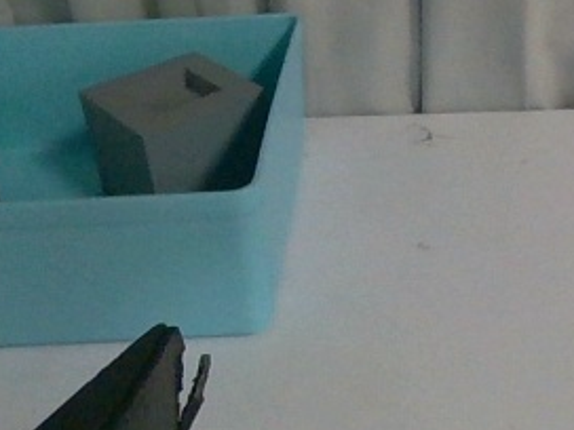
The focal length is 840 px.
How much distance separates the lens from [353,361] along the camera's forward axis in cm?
48.4

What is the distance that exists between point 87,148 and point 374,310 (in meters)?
0.307

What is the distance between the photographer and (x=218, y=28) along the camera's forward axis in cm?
64.3

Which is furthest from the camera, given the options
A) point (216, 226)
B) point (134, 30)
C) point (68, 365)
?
point (134, 30)

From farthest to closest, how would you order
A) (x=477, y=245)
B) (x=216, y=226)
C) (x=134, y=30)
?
(x=134, y=30) → (x=477, y=245) → (x=216, y=226)

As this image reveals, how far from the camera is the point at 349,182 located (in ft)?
2.082

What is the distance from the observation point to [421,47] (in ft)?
2.213

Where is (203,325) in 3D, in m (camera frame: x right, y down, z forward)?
(-0.046, 0.063, 0.505)

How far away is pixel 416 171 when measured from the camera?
640 millimetres

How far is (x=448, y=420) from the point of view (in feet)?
1.439

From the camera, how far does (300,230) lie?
592mm

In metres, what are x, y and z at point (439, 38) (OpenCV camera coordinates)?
(0.122, -0.141, 0.655)

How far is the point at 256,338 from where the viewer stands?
50.8cm

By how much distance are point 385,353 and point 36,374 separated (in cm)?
19.5

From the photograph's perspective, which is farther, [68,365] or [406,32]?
[406,32]

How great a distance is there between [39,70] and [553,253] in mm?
414

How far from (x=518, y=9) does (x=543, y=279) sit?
228 millimetres

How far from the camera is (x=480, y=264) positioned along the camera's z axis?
541mm

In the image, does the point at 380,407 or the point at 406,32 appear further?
the point at 406,32

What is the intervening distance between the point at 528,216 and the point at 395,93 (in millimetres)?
180

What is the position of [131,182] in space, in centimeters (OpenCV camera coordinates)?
(-10.3, -2.3, 59.2)

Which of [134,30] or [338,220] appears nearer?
[338,220]

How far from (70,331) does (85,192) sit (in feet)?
0.556
